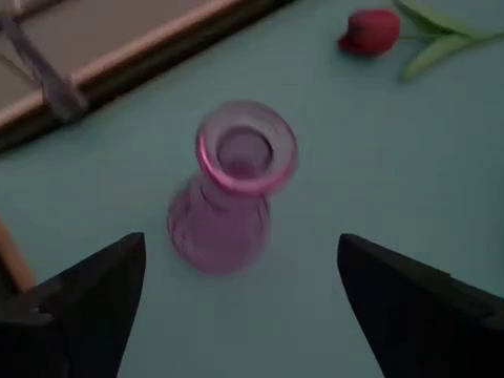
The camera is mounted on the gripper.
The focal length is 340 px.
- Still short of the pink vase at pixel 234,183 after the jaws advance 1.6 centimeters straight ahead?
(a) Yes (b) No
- a
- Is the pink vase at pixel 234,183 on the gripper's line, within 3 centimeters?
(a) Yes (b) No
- a
